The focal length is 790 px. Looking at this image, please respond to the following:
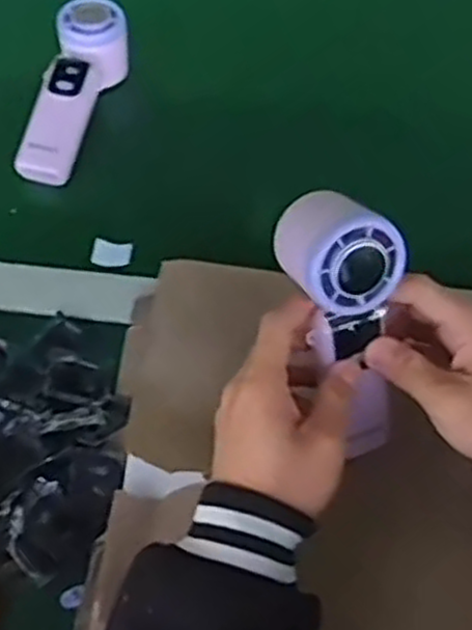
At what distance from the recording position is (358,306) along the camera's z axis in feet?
1.415

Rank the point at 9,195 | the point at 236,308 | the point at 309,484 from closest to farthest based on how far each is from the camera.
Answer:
the point at 309,484
the point at 236,308
the point at 9,195

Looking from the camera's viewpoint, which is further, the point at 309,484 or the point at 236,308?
the point at 236,308

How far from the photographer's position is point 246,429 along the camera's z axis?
0.420 metres

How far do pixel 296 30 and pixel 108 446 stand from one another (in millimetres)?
498

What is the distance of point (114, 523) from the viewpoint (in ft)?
1.590

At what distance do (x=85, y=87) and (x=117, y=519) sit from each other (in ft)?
1.159

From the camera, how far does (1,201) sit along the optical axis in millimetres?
655

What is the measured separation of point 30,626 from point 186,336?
210 millimetres

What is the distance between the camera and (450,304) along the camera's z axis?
44.8 centimetres

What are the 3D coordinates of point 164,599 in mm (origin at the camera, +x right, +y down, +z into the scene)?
(-36, 141, 386)

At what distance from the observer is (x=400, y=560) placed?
0.524 metres

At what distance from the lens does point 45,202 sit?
65.7 centimetres

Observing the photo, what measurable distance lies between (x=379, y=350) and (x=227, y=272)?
14.5 cm

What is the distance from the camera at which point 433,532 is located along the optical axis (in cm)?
51.2

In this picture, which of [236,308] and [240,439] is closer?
[240,439]

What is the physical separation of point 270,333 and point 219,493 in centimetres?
9.1

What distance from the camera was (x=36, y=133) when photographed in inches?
24.51

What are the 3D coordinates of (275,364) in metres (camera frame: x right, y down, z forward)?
(0.021, 0.027, 0.426)

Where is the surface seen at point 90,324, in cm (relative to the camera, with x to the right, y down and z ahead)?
(-10.6, 0.7, 57.1)

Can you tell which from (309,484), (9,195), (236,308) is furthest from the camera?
(9,195)

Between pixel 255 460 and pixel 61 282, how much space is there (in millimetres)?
246
